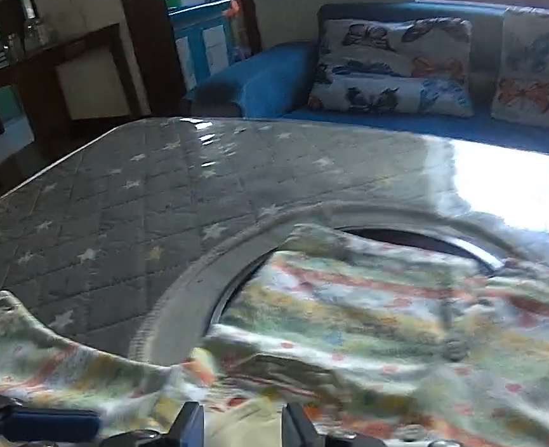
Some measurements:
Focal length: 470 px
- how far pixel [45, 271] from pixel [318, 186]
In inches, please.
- 11.9 in
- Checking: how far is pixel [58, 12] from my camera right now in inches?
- 107.5 in
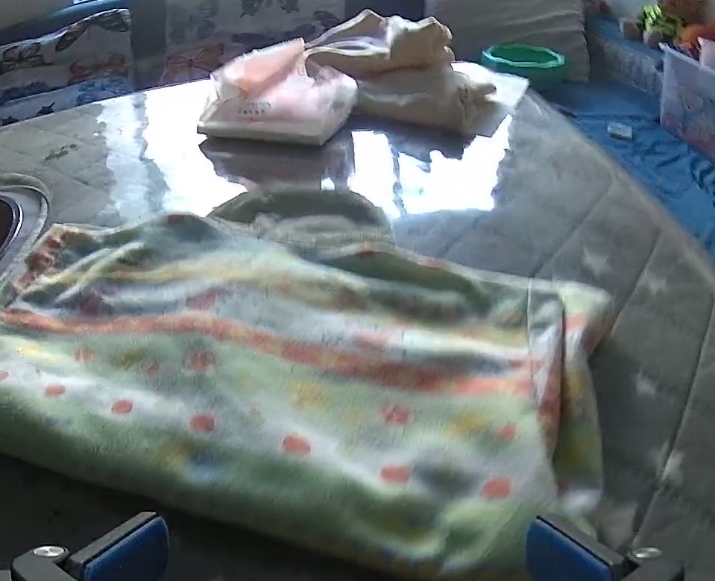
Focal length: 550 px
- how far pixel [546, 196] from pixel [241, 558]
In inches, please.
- 12.6 in
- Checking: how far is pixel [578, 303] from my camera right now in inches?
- 9.9 in
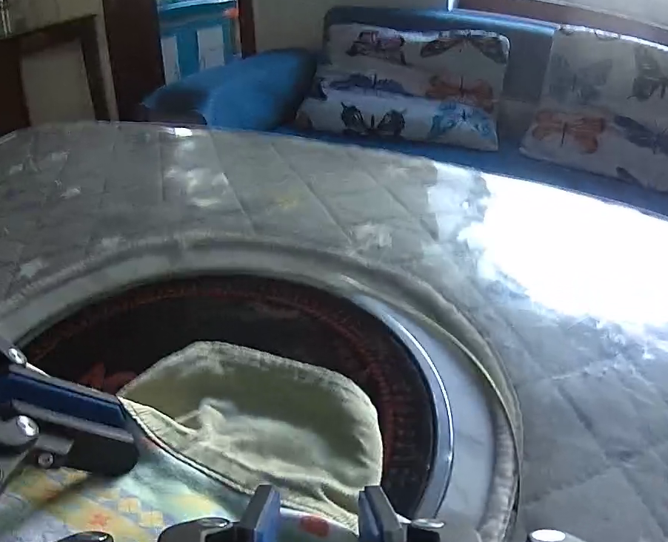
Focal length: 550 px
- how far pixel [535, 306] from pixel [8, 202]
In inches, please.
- 18.5 in
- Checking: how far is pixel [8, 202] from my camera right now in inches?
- 18.4 in
